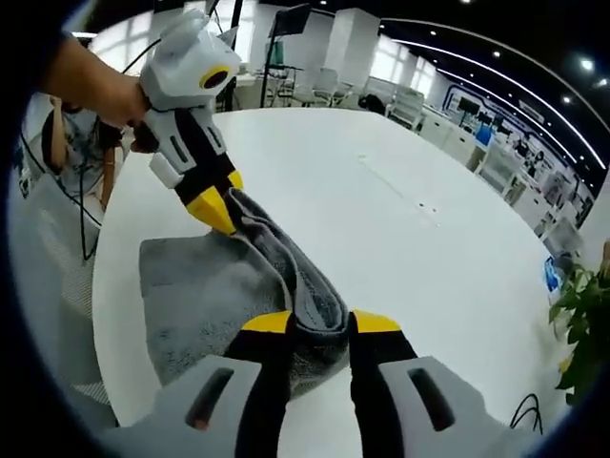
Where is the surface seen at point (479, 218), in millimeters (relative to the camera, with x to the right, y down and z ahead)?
(440, -11, 409)

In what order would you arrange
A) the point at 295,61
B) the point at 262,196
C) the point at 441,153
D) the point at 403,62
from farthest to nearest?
the point at 403,62
the point at 295,61
the point at 441,153
the point at 262,196

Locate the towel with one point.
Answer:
(200, 296)

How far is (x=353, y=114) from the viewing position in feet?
2.823

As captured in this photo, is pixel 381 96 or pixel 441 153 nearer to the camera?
pixel 441 153

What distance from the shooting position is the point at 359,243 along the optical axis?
27.6cm

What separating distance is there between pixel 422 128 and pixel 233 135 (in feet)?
8.728

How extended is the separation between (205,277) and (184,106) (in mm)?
165

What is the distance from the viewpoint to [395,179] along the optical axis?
435mm

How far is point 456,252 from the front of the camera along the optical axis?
29.6cm

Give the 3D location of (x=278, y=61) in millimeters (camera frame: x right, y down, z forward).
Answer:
(-336, -1458, 1383)

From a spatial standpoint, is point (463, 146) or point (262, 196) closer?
point (262, 196)

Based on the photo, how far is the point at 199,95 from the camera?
12.8cm

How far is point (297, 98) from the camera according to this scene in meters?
2.648

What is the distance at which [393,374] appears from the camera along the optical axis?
50 mm

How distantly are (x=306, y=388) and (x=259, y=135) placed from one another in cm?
53.9

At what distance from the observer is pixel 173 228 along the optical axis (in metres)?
0.234

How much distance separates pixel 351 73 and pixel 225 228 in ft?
15.292
